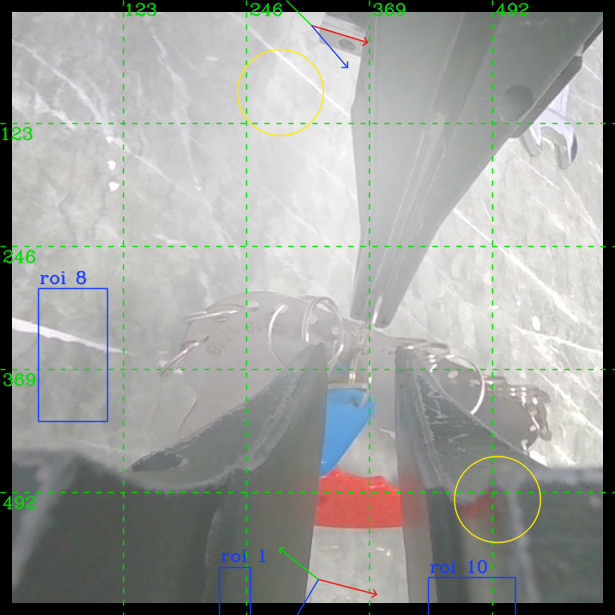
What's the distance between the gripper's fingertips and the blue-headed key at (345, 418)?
3.8 cm

